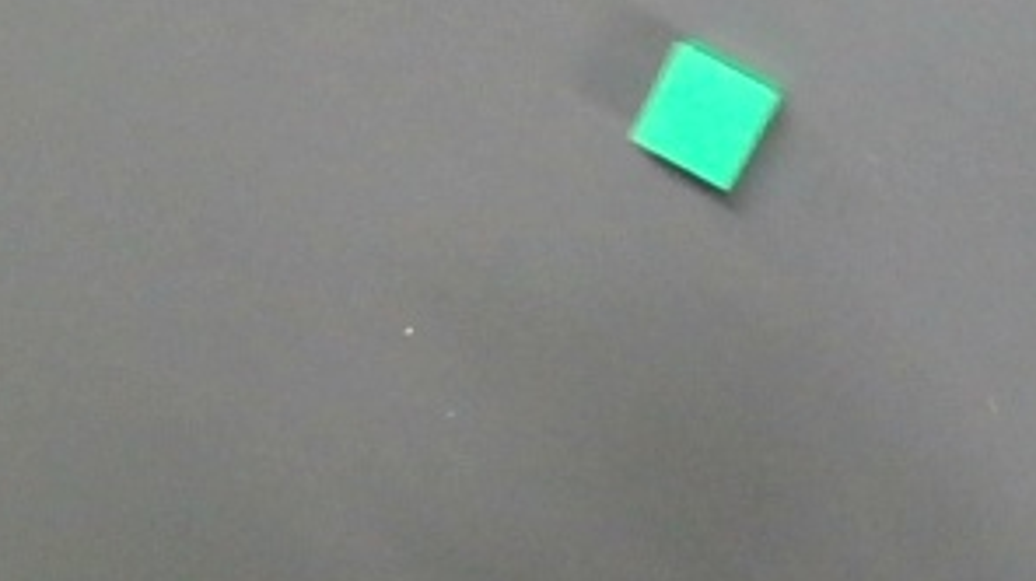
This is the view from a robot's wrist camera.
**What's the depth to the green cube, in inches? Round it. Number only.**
17

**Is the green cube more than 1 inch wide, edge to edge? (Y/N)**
Y.

